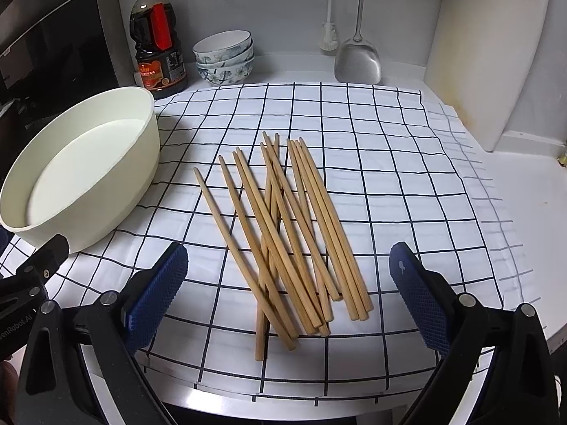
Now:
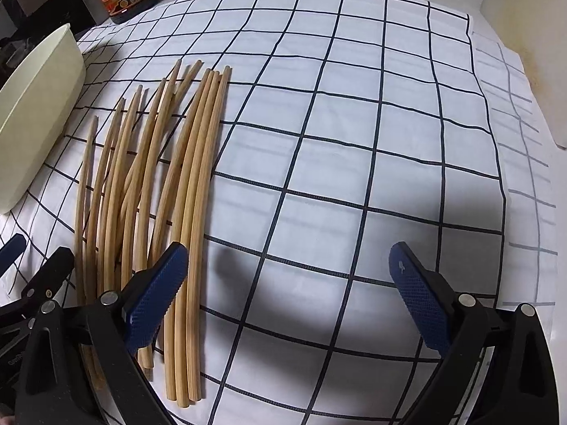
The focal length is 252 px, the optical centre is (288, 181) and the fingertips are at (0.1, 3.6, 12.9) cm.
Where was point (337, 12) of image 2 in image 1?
[347, 102]
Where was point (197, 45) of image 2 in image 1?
[264, 123]
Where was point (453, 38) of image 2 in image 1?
[414, 109]
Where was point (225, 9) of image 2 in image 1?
[272, 98]
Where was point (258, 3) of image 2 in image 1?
[295, 95]
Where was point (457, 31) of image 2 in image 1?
[415, 103]
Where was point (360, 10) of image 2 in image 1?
[360, 99]
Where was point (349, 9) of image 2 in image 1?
[354, 99]
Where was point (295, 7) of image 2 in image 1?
[321, 99]
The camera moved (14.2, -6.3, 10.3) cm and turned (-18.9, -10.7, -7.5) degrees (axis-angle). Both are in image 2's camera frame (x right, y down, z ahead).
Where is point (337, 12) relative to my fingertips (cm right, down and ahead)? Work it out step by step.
Same point in image 1: (347, 102)
Lens distortion: significant, but it mostly cancels in the depth
Without the rotation = (347, 102) rotated by (18.9, 10.7, 7.5) degrees = (436, 0)
Shift in x = 436 - 337 = 99 px
Pixels from centre = 436 - 288 = 148 px
Depth = (focal length * move right - pixels from centre * move ahead) / shift = (252 * 14.2 - 148 * 10.3) / 99 = (3578.4 - 1524.4) / 99 = 2054 / 99 = 20.7 cm
Right of the camera: about 4.9 cm
Down from the camera: about -16.9 cm
From the fingertips = (right, down, depth) - fingertips = (4.9, -16.9, 20.7) - (0.1, 3.6, 12.9) = (4.8, -20.5, 7.8) cm
Would closing now pinch that exact spot? no
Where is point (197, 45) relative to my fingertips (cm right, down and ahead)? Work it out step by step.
Same point in image 1: (264, 123)
Lens distortion: too large to triangulate
Depth: about 21.7 cm
Right of the camera: about -9.3 cm
Down from the camera: about -13.9 cm
From the fingertips = (right, down, depth) - fingertips = (-9.3, -13.9, 21.7) - (0.1, 3.6, 12.9) = (-9.4, -17.5, 8.8) cm
Would closing now pinch that exact spot? no
